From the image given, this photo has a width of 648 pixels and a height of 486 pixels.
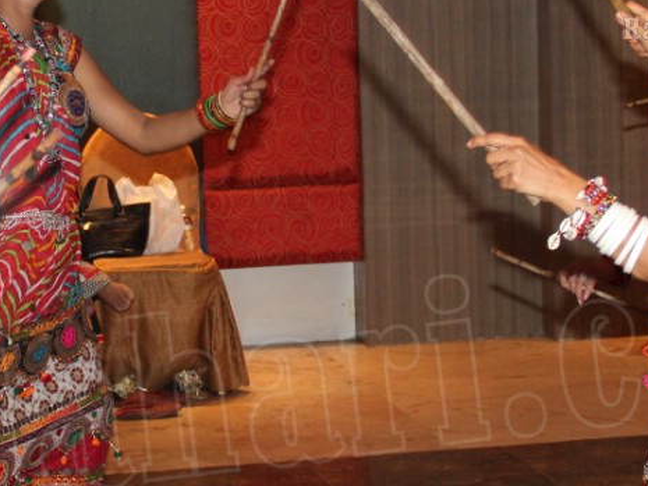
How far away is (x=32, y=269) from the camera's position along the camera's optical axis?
135 inches

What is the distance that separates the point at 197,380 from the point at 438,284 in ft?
4.07

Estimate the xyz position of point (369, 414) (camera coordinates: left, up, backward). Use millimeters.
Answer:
(-154, -579, -5506)

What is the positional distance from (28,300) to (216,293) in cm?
243

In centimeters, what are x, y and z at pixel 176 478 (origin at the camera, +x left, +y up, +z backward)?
(44, -70, -479)

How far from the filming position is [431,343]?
654cm

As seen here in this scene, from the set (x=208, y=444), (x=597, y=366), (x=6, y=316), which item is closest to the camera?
(x=6, y=316)

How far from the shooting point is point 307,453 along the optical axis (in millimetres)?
5030

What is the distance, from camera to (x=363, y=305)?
21.6 feet

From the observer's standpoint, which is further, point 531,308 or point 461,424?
point 531,308

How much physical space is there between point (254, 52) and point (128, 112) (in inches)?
104

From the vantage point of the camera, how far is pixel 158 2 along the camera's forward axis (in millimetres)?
6265

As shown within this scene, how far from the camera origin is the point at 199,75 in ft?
20.8

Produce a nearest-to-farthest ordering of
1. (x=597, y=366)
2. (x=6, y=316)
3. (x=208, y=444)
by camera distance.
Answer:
(x=6, y=316) → (x=208, y=444) → (x=597, y=366)

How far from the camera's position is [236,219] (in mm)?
6483

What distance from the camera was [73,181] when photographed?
3.53 m

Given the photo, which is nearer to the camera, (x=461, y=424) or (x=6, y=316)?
(x=6, y=316)

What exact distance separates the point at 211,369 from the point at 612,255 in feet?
12.2

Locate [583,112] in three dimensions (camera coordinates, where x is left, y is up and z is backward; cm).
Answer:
(-103, 52, -649)

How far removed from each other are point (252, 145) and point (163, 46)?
21.0 inches

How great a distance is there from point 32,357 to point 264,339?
125 inches

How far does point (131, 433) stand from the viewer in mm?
5313
